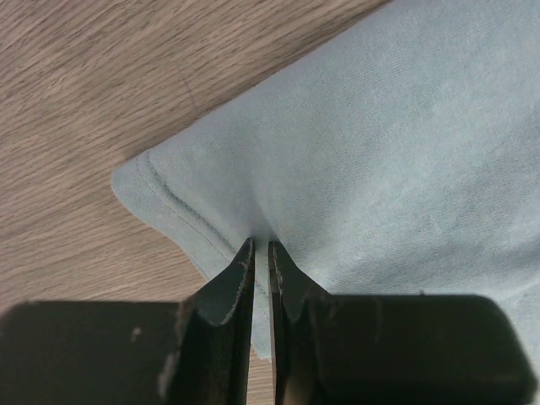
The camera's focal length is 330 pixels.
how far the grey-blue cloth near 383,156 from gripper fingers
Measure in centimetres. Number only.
6.4

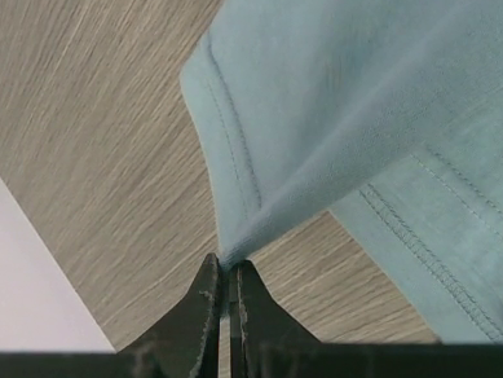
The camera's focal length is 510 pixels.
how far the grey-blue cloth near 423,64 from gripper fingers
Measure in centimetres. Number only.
9.3

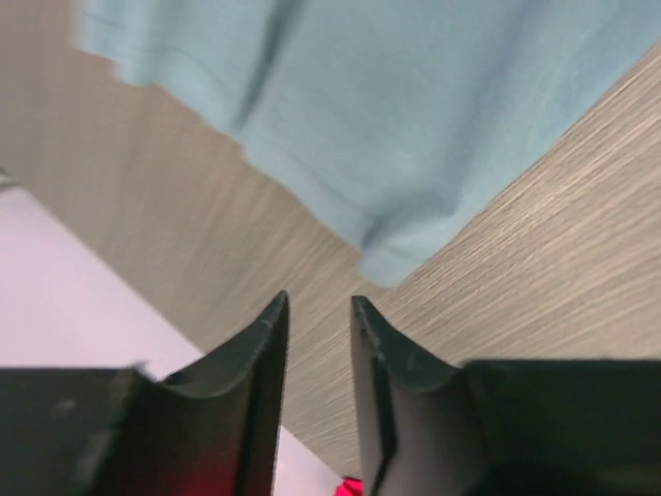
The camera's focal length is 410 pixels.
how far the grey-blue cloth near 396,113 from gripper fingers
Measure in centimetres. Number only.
10.2

